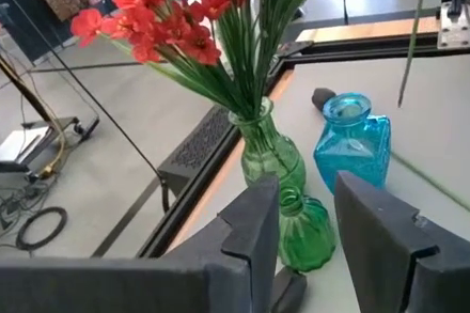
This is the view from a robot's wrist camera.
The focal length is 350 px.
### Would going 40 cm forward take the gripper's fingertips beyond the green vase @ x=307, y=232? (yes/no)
yes

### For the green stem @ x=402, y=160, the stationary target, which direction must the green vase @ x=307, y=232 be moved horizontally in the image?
right

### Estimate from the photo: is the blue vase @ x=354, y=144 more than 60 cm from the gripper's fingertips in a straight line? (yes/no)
no

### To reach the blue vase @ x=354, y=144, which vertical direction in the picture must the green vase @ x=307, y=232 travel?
up

